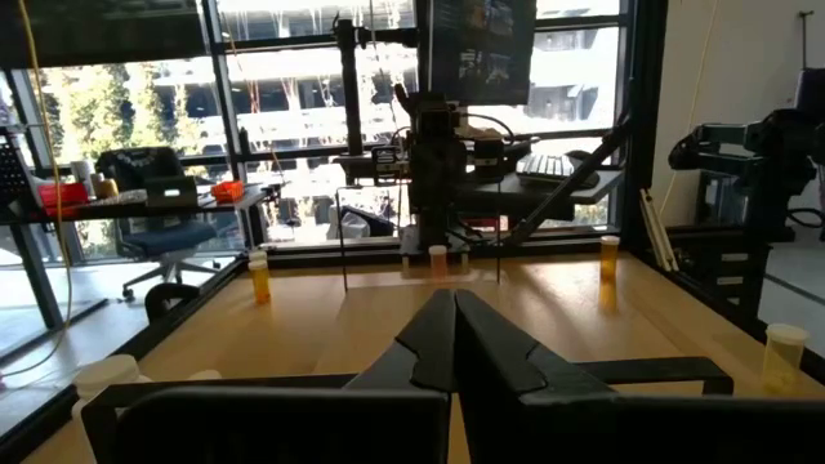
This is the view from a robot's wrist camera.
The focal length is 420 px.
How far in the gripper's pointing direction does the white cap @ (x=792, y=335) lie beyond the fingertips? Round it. Roughly 22 centimeters ahead of the tips.
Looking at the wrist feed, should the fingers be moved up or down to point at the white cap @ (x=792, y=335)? Move the hand down.
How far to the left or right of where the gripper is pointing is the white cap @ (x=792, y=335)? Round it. Looks like 32 centimeters right.
